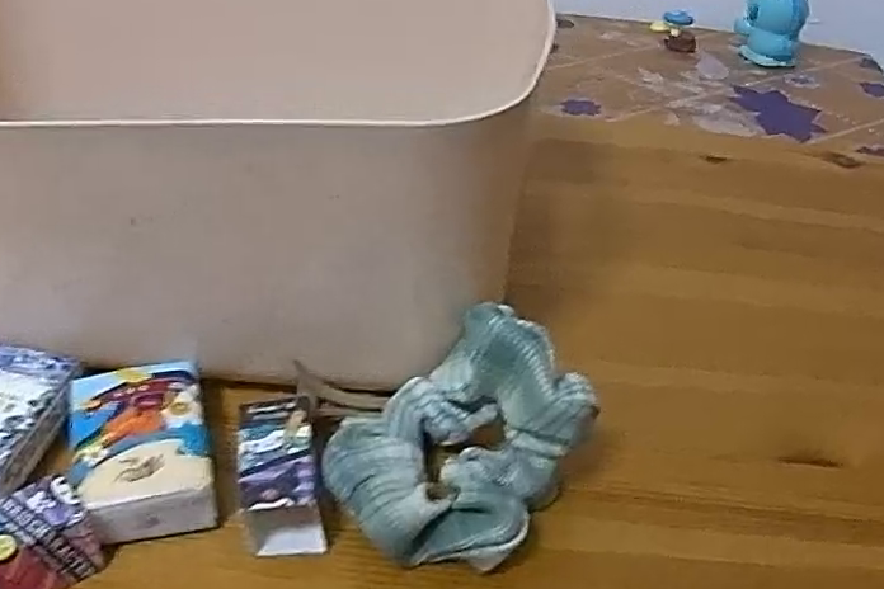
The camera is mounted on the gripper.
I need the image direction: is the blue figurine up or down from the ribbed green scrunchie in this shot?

Up.

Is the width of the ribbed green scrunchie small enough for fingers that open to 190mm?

Yep.

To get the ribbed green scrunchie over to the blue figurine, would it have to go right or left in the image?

Right.

